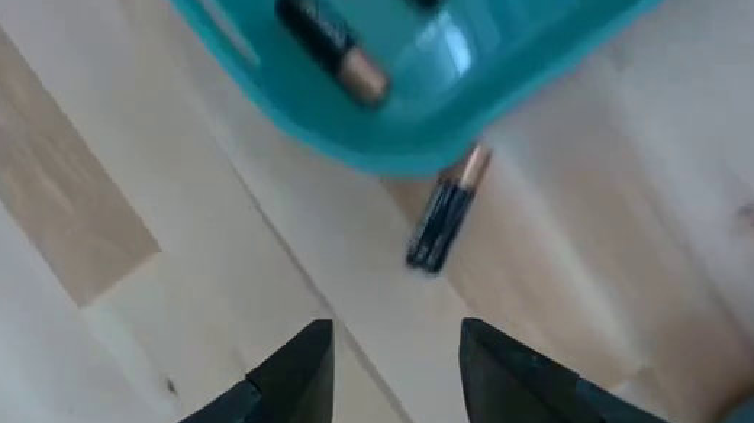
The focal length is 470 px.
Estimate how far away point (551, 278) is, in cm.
17.8
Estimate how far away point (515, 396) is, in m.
0.077
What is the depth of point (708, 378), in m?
0.176
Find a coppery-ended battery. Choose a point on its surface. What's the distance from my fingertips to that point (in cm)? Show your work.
Where the fingertips would meet: pixel (398, 345), depth: about 10.9 cm
Coppery-ended battery: pixel (319, 28), depth: about 16.2 cm
Ahead = object depth - fingertip depth = 16.2 - 10.9 = 5.3 cm
Right of the fingertips: about -2.2 cm
Down from the fingertips: about -10.0 cm
Straight-line distance = sqrt(ahead^2 + right^2 + down^2) = sqrt(5.3^2 + (-2.2)^2 + (-10.0)^2) = 11.5 cm
